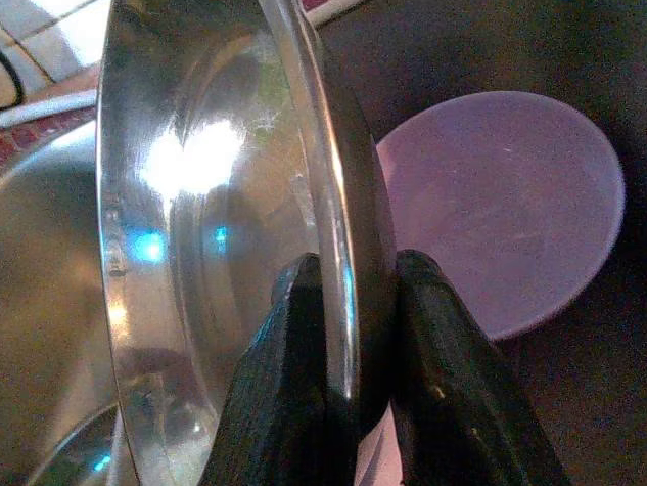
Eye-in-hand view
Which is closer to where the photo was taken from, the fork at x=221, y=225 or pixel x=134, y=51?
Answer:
Fork not found.
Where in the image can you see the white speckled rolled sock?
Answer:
White speckled rolled sock not visible.
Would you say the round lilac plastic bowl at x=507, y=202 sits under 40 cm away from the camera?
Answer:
Yep.
